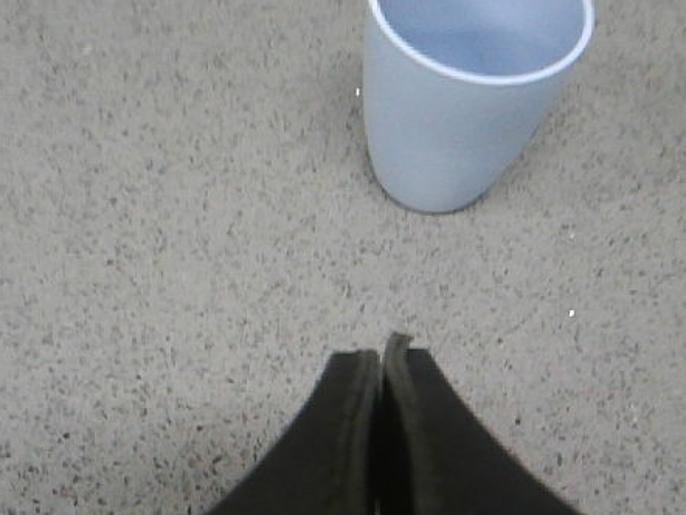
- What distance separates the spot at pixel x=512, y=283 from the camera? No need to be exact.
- About 33 centimeters from the camera.
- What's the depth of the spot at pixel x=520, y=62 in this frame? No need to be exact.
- I'd estimate 31 centimeters.
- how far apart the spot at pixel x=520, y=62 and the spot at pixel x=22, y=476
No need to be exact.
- About 25 centimeters apart.
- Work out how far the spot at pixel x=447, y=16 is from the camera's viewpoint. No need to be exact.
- Estimated at 31 centimeters.
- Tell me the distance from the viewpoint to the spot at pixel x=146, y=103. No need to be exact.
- 36 centimeters, roughly.
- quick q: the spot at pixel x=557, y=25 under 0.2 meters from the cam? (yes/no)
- No
